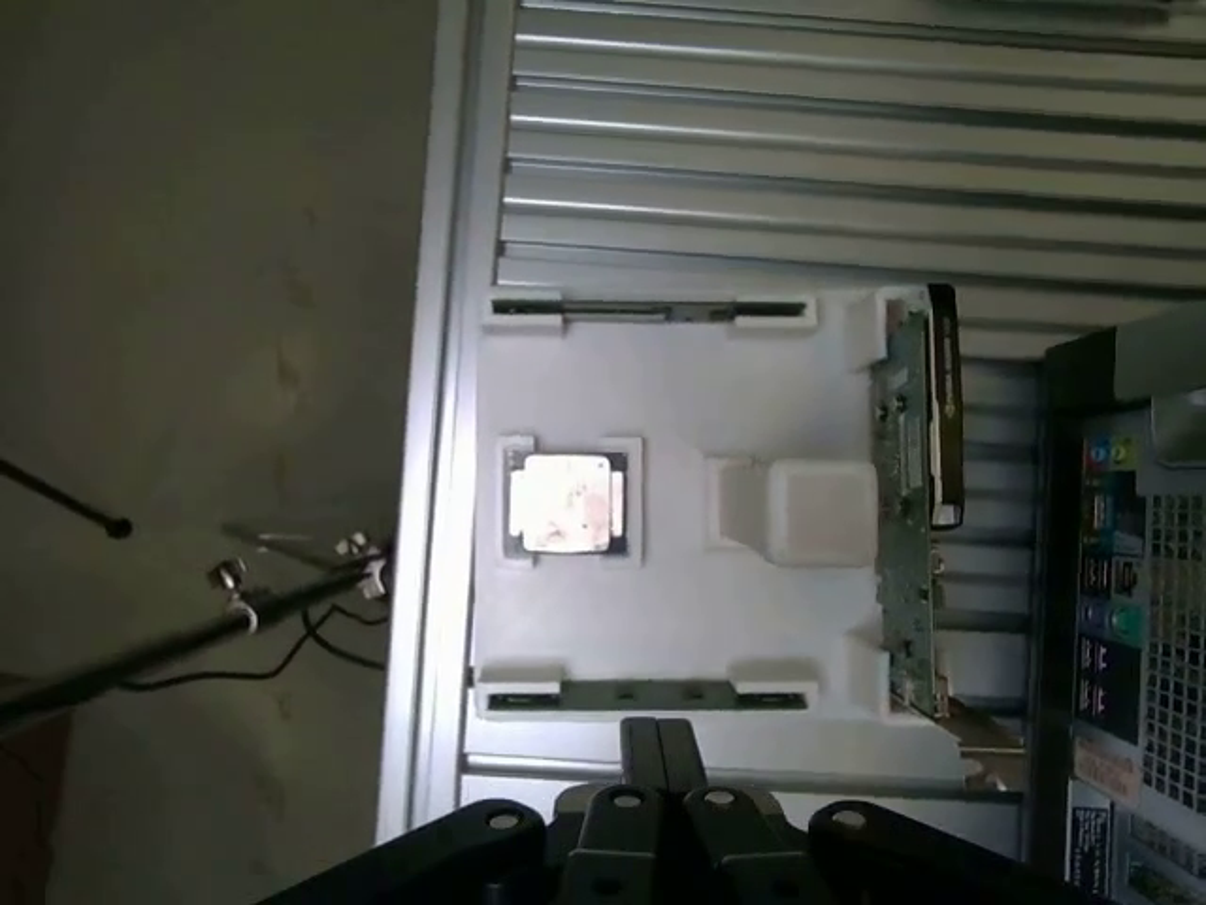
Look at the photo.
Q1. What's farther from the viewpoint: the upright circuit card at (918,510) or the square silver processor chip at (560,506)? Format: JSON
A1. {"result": "square silver processor chip"}

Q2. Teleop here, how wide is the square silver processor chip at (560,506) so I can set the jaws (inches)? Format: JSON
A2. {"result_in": 2.1}

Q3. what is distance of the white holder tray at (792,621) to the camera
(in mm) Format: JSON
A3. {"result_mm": 335}

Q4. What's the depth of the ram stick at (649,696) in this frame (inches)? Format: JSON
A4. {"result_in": 12.5}

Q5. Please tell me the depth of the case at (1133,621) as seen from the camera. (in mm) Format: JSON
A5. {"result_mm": 291}

